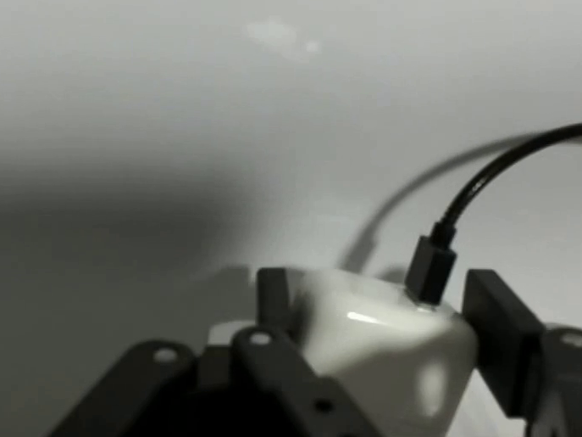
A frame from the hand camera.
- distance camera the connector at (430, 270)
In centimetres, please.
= 16.1
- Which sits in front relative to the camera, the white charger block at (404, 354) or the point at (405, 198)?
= white charger block at (404, 354)
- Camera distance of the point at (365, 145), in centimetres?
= 17.9
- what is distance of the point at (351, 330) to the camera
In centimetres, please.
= 15.3
